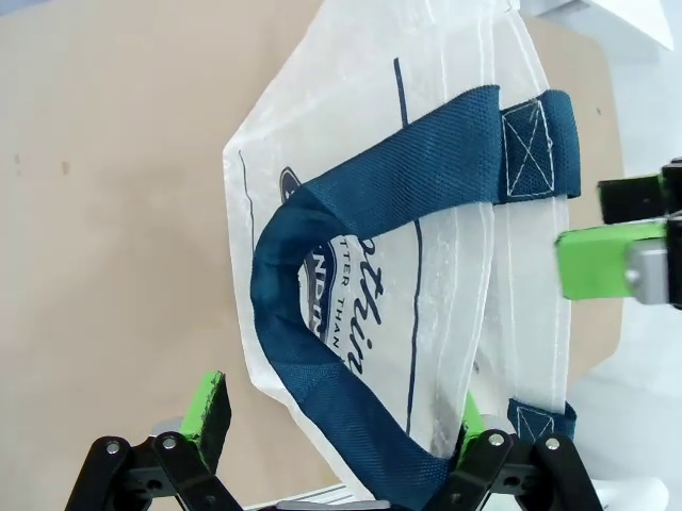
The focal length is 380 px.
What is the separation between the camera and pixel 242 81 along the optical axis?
13.14 inches

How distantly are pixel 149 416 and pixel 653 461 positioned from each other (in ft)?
4.37

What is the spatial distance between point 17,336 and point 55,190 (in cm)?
15.7

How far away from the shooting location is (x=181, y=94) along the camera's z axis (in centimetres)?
31.6

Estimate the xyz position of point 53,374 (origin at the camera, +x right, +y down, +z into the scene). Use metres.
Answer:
(-0.304, 0.102, 0.305)

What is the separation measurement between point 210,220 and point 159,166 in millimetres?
73

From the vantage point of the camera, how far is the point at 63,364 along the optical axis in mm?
309

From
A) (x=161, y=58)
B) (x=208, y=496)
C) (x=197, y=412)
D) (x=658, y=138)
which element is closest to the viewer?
(x=208, y=496)

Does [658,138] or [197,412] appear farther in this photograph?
[658,138]

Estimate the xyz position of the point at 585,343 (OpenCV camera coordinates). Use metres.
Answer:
(0.413, 0.119, 0.576)

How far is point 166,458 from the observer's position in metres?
0.08

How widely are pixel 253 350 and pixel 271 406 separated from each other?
0.07 metres

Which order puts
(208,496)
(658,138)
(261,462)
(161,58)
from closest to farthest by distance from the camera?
1. (208,496)
2. (161,58)
3. (261,462)
4. (658,138)

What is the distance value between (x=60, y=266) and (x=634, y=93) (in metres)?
1.17

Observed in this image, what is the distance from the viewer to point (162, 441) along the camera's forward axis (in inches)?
3.57

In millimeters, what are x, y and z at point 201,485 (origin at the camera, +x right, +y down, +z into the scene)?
(-34, 49, 76)

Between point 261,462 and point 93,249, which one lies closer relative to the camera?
point 93,249

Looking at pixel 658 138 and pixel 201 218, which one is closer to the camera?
pixel 201 218

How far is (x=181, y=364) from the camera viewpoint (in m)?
0.35

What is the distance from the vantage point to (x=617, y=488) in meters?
0.49

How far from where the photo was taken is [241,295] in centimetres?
35.2

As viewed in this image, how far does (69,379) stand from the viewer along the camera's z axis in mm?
312

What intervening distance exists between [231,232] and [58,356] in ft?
0.74
